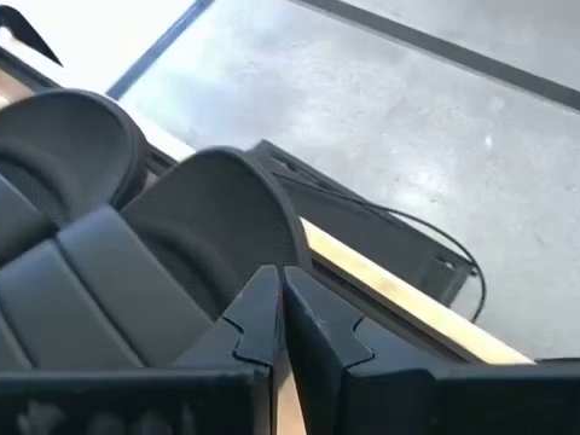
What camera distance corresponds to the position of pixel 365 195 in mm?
1303

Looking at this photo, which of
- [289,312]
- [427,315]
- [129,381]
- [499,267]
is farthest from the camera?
[499,267]

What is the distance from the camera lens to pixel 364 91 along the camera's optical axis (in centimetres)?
147.3

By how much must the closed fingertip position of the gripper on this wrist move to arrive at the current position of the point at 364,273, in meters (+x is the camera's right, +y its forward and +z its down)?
(0.061, 0.222, 0.028)

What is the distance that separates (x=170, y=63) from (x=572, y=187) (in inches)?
58.70

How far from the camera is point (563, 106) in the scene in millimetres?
1406

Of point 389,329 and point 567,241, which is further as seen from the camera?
point 567,241

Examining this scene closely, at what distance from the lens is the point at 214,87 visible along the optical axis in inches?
59.80

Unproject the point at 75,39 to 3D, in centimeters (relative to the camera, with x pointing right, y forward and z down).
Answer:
(-94.8, 164.5, -79.0)

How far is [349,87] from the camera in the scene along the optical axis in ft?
4.871

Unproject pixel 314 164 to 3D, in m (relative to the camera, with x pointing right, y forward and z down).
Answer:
(0.081, 1.356, -0.179)

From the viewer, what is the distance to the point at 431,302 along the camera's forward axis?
324mm

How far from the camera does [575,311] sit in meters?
1.139

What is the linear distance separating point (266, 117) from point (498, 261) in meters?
0.887

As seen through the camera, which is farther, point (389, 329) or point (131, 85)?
point (131, 85)

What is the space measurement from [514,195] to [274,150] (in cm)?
84.6

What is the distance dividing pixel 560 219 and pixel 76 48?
1923 mm

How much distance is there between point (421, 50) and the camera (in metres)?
1.538

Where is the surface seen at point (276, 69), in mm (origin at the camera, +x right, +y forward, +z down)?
(-57, 1538, -579)

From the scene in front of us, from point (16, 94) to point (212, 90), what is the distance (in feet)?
3.739

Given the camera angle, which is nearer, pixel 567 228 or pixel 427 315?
pixel 427 315

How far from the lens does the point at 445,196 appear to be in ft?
4.237

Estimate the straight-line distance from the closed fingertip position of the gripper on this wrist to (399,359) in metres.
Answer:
0.052

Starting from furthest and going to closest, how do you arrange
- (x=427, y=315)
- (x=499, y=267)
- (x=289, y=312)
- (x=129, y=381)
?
(x=499, y=267), (x=427, y=315), (x=289, y=312), (x=129, y=381)

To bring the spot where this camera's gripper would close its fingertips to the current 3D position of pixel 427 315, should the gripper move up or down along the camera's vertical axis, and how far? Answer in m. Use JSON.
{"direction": "down", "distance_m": 0.058}

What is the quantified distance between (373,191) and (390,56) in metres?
0.588

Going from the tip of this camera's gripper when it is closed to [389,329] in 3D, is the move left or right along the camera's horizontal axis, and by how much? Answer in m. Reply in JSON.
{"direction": "right", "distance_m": 0.078}
